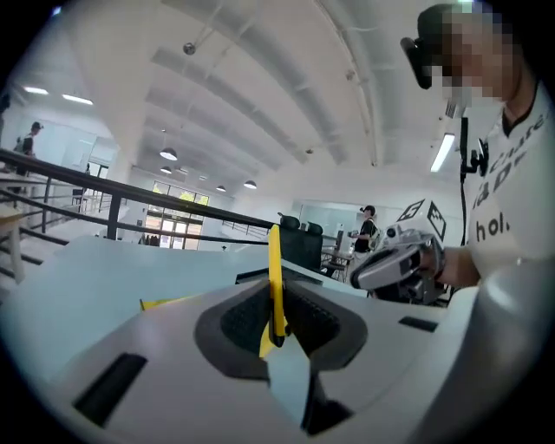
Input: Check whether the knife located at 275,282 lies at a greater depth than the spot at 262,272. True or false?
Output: False.
